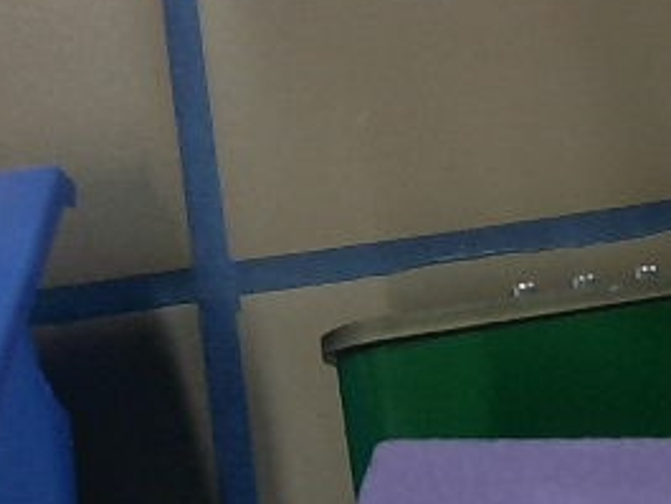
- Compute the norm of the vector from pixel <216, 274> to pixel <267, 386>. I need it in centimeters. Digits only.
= 3.4
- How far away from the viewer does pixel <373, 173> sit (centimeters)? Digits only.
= 33.6
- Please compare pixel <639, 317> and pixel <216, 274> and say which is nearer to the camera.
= pixel <639, 317>
